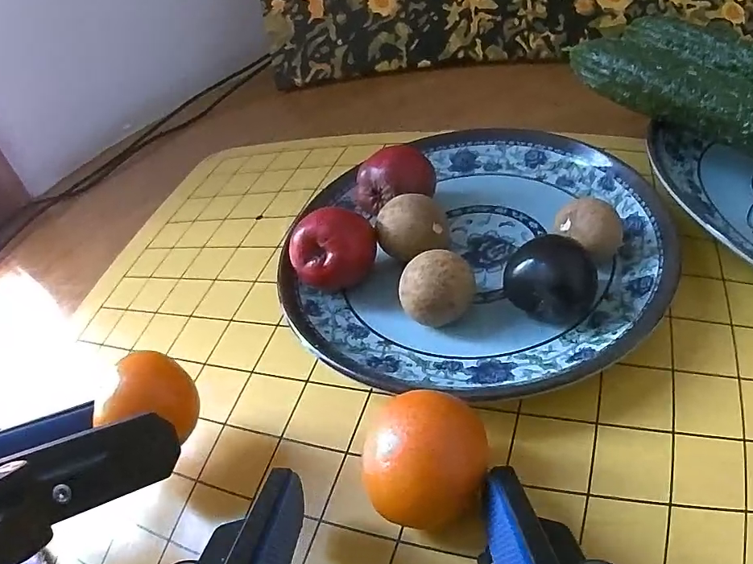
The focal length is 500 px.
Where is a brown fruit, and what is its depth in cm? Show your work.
Pixel: (436, 286)
Edge pixels: (415, 319), (458, 256)
Apparent span = √((458 − 415)² + (319 − 256)²) = 76 px
Real span ≈ 2.4 cm
Depth = focal length × real span / apparent span = 500 × 2.4 / 76 = 15.8 cm
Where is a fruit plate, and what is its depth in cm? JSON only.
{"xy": [503, 180], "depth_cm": 20.8}
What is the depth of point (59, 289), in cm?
26.2
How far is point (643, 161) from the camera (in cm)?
20.7
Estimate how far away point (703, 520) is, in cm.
10.8
